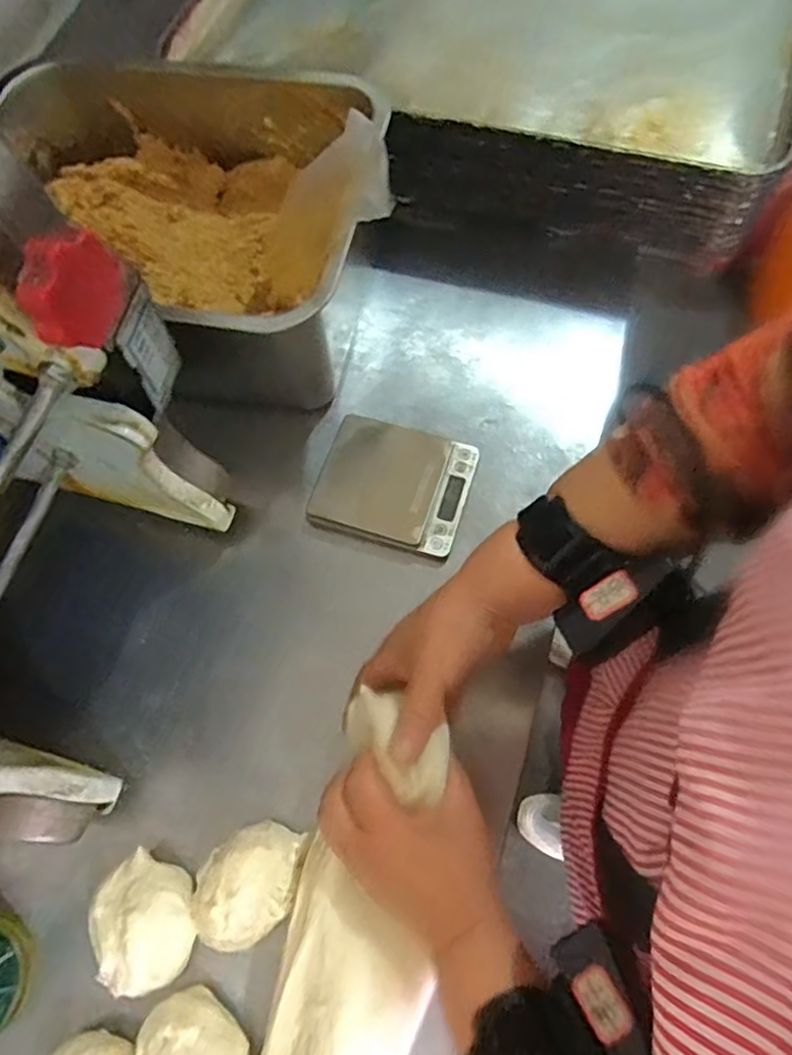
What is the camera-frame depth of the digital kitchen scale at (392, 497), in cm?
53.6
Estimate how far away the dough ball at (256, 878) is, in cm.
43.0
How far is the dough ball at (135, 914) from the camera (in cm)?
42.8
